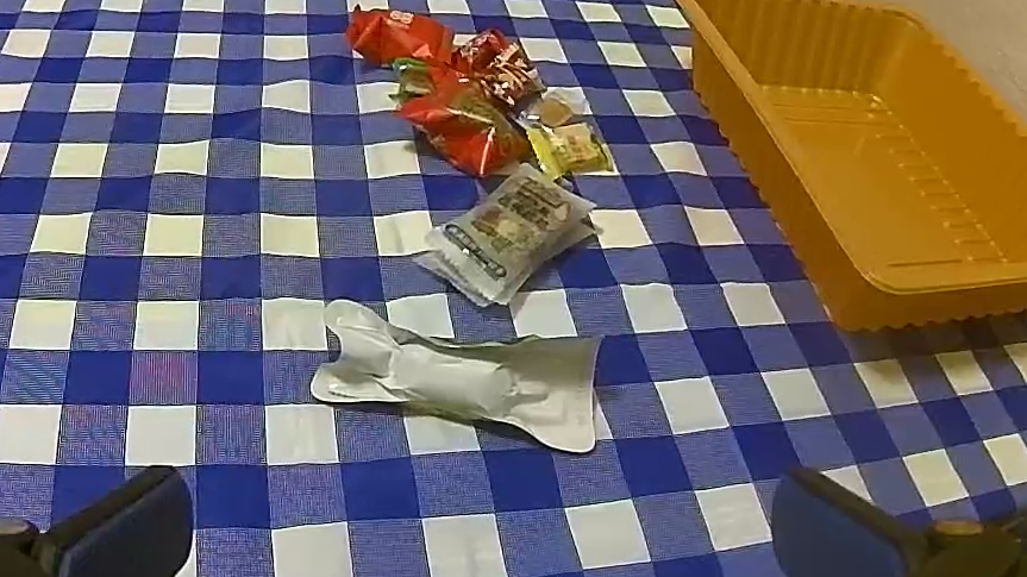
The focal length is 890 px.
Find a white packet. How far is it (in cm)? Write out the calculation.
Pixel: (464, 377)
Edges: (335, 358), (595, 397)
Size in pixels = sqrt((595 - 335)^2 + (397 - 358)^2) = 263 px
Actual size ≈ 10.9 cm
Distance from the camera = focal length * actual size / size in pixels = 890 * 10.9 / 263 = 36.9 cm
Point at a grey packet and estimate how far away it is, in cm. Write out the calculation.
Pixel: (509, 236)
Edges: (478, 203), (536, 271)
Size in pixels = sqrt((536 - 478)^2 + (271 - 203)^2) = 89 px
Actual size ≈ 4.3 cm
Distance from the camera = focal length * actual size / size in pixels = 890 * 4.3 / 89 = 43.0 cm
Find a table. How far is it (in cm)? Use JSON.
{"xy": [30, 171], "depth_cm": 41.8}
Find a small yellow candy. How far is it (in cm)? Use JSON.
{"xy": [571, 149], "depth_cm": 48.2}
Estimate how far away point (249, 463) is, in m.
0.33
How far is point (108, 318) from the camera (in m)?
0.36
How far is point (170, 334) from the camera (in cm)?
36.4
